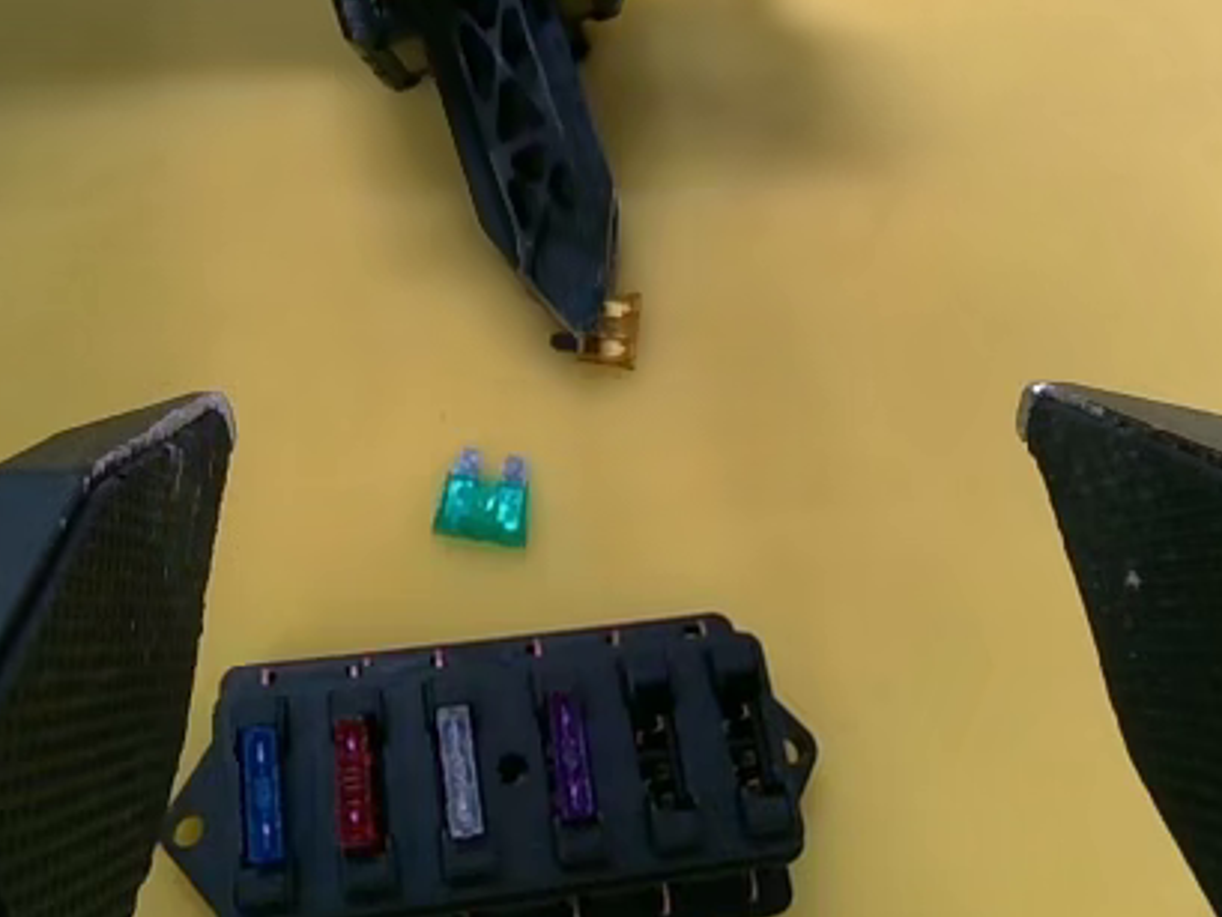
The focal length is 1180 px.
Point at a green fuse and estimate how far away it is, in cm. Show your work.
Pixel: (488, 509)
Edge pixels: (443, 492), (529, 503)
Size in pixels = √((529 − 443)² + (503 − 492)²) = 87 px
Real size ≈ 1.7 cm
Depth = focal length × real size / size in pixels = 1180 × 1.7 / 87 = 23.1 cm
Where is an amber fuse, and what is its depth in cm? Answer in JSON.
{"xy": [613, 342], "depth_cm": 25.0}
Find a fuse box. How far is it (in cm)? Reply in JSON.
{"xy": [500, 802], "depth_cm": 18.0}
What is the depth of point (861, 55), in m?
0.312
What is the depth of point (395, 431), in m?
0.239
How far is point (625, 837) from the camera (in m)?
0.180
